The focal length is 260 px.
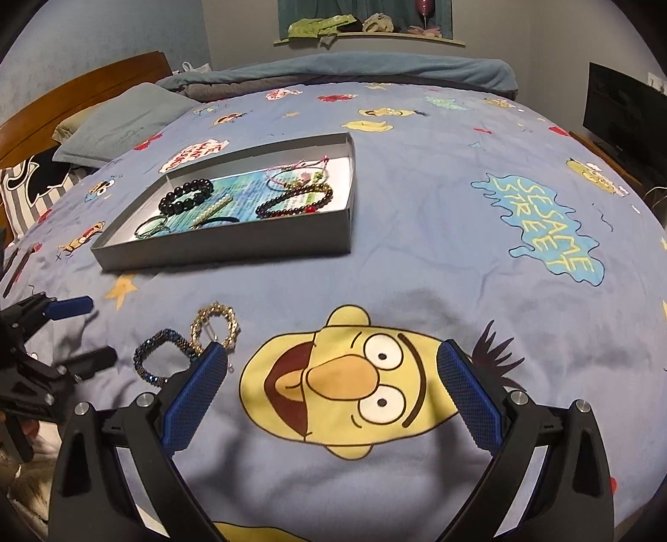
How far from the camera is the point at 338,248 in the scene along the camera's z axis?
182 millimetres

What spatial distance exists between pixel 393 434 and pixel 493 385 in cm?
6.2

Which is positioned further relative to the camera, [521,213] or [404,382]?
[521,213]

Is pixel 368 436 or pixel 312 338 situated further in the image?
pixel 312 338

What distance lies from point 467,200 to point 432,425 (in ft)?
0.676

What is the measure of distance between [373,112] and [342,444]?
1.982 ft

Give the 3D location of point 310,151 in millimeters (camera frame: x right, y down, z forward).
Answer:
(-29, -154, 312)

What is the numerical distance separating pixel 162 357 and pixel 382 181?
26.3 centimetres

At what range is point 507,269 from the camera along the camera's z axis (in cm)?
16.6

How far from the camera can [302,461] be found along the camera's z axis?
108mm

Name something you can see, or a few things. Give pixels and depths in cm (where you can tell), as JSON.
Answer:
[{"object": "gold round hair clip", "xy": [216, 326], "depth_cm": 16.1}, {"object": "dark screen", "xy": [626, 113]}, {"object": "grey tray", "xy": [230, 253], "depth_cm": 19.0}, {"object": "blue beaded bracelet", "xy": [160, 349]}, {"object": "wooden headboard", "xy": [77, 92]}, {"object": "black bead bracelet", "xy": [186, 196]}]

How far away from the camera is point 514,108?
59.9 centimetres

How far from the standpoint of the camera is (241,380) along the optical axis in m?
0.138

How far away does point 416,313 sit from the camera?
0.145 m

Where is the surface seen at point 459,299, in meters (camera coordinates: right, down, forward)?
(0.077, 0.017, 0.146)

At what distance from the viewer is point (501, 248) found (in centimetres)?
18.2

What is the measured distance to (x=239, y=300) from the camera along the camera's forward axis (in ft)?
0.559
